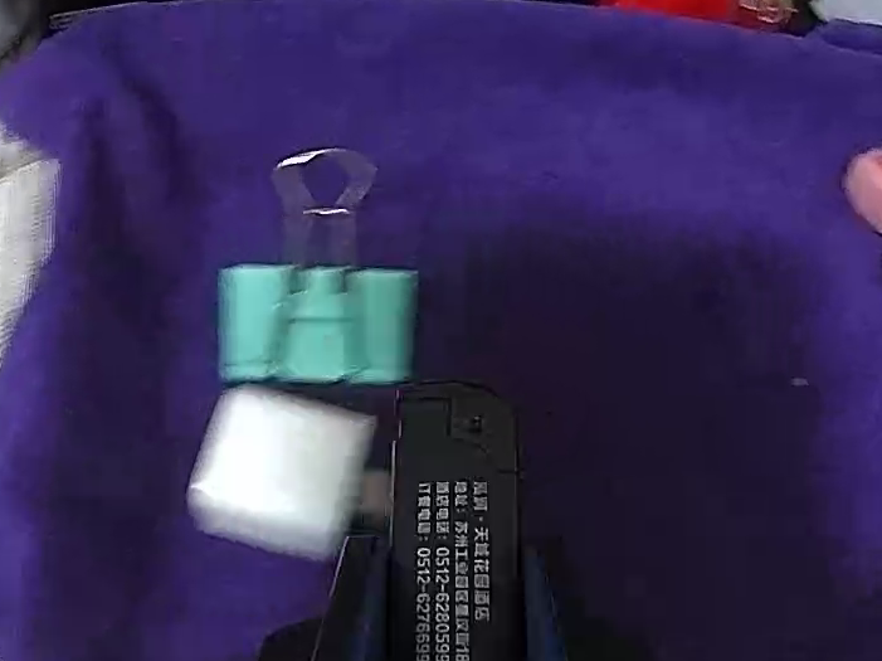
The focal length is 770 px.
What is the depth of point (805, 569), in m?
0.18
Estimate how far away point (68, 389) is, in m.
0.14
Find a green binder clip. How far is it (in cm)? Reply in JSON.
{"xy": [300, 321], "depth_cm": 17.4}
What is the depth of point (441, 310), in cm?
19.8
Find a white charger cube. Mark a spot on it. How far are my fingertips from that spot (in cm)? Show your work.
Where the fingertips would meet: pixel (450, 563), depth: about 13.1 cm
White charger cube: pixel (278, 468), depth: about 14.3 cm
Ahead = object depth - fingertip depth = 14.3 - 13.1 = 1.2 cm
Right of the fingertips: about -3.3 cm
Down from the fingertips: about -1.5 cm
Straight-line distance = sqrt(ahead^2 + right^2 + down^2) = sqrt(1.2^2 + (-3.3)^2 + (-1.5)^2) = 3.8 cm
